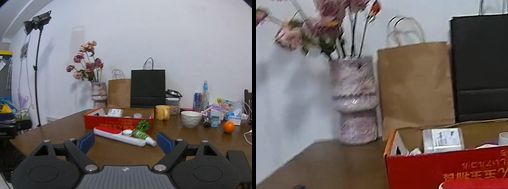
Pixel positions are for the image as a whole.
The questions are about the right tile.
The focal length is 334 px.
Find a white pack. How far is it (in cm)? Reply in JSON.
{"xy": [443, 140], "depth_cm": 69.4}
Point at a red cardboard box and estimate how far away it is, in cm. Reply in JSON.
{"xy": [480, 166], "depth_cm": 51.8}
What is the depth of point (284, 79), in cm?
102.9
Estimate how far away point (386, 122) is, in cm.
96.6
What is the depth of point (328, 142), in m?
0.97
